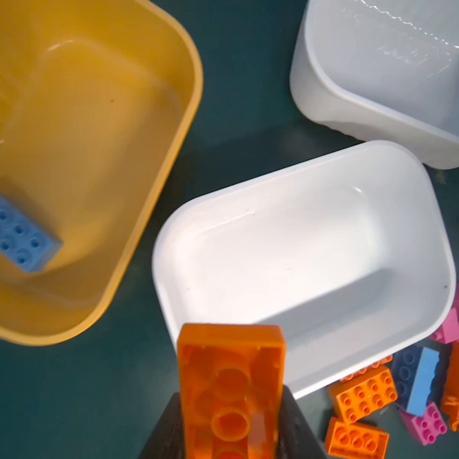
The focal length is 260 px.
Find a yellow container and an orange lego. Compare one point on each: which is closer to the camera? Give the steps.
Yellow container: pixel (167, 166), depth ≈ 19.3 cm
Orange lego: pixel (230, 358), depth ≈ 7.2 cm
Comparison: 7.2 < 19.3
Closer to the camera: orange lego
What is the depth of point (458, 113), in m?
0.30
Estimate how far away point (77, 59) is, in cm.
23.6
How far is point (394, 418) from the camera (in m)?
0.29
